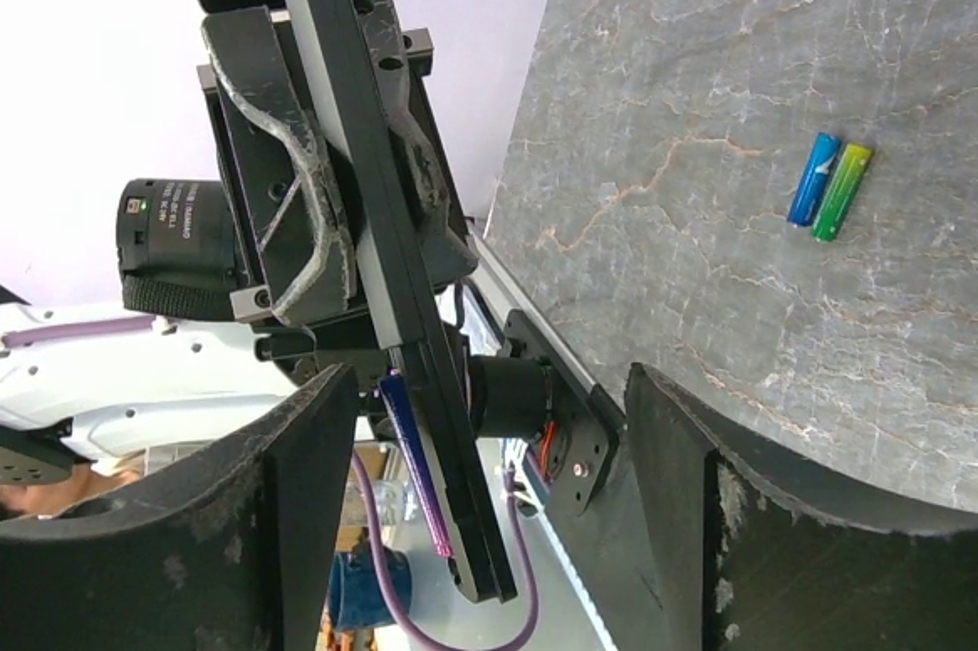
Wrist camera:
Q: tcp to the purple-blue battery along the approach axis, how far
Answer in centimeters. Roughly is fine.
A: 15
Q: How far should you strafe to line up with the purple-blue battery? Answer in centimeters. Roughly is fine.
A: right: 15
